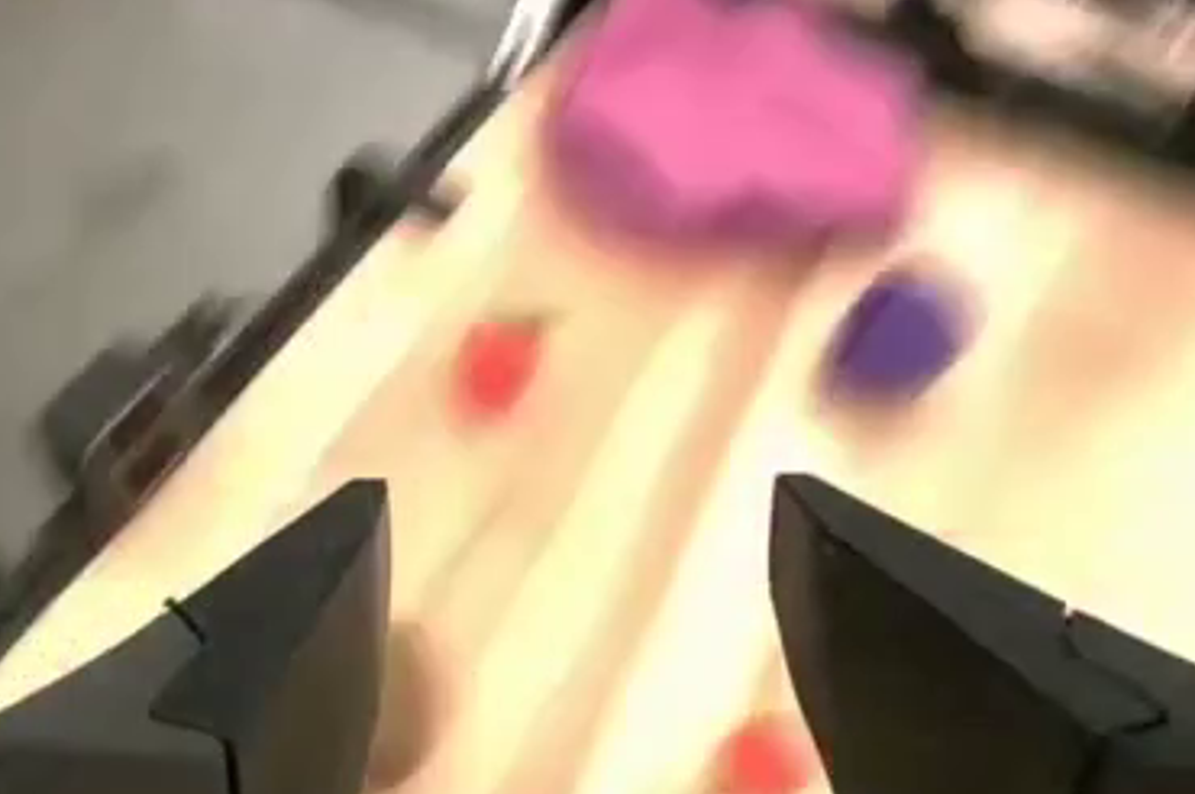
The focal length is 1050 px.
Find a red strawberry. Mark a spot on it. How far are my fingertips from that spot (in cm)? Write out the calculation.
Where the fingertips would meet: at (576, 520), depth ≈ 10.9 cm
Red strawberry: at (505, 340), depth ≈ 43.2 cm
Ahead = object depth - fingertip depth = 43.2 - 10.9 = 32.3 cm
Right of the fingertips ≈ 0.2 cm
Down from the fingertips ≈ -1.9 cm
Distance = √(ahead² + right² + down²) = √(32.3² + 0.2² + (-1.9)²) = 32.4 cm
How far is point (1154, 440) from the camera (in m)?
0.447
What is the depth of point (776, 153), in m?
0.499
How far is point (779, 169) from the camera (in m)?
0.491
